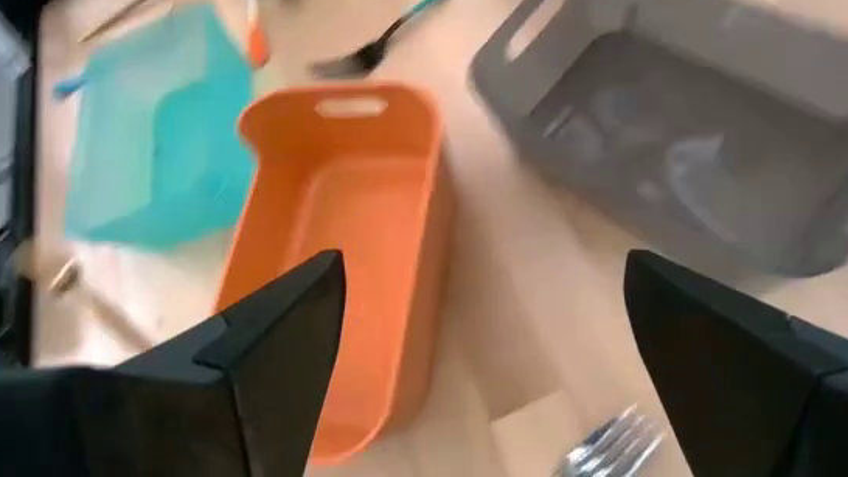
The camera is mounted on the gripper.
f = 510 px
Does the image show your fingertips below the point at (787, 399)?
No.

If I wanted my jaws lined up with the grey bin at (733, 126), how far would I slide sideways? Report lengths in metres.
0.170 m to the right.

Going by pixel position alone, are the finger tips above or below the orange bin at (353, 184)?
Below.

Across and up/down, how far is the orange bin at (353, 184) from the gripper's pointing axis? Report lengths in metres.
0.072 m to the left and 0.066 m down.

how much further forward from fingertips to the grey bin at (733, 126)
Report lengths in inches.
8.1 in.

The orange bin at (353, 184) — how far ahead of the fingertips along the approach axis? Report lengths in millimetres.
256 mm.

